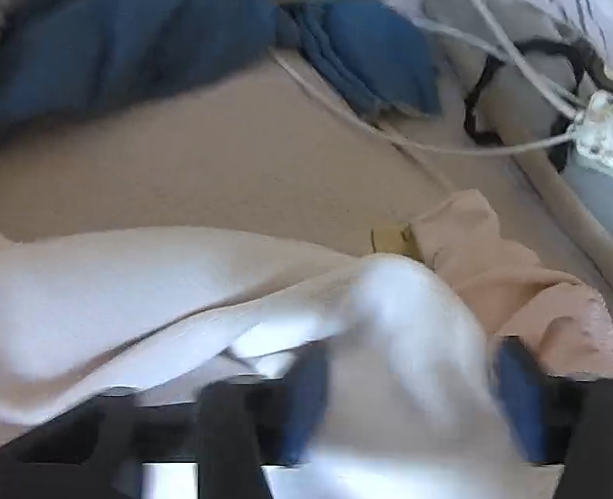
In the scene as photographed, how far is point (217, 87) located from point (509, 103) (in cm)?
19.7

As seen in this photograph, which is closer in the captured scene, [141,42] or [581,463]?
[581,463]

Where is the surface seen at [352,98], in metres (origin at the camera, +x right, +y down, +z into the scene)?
(0.029, -0.098, 0.375)

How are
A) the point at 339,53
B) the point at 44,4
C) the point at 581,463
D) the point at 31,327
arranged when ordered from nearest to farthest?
the point at 581,463
the point at 31,327
the point at 44,4
the point at 339,53

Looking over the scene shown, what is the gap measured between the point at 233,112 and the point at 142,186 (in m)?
0.08

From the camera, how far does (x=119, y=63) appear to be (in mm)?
272

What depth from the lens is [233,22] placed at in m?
0.32

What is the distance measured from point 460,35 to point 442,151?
9.5 cm

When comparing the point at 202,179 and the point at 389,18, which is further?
the point at 389,18

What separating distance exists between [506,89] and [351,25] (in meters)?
0.12

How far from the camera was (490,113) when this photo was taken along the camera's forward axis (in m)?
0.39

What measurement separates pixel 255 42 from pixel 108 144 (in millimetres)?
116

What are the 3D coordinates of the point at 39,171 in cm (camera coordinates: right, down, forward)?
(-12.9, -3.5, 25.9)

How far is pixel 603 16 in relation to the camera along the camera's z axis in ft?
2.61

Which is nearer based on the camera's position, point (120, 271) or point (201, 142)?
point (120, 271)

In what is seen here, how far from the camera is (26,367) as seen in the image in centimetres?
14.6

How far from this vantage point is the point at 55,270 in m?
0.15

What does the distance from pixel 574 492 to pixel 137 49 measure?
0.28 m

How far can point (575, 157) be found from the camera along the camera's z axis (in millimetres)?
359

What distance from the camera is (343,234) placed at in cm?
30.2

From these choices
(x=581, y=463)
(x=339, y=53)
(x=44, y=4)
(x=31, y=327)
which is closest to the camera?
(x=581, y=463)

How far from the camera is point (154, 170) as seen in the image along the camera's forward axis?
0.922 feet

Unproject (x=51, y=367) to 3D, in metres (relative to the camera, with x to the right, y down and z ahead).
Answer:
(-0.070, 0.032, 0.147)
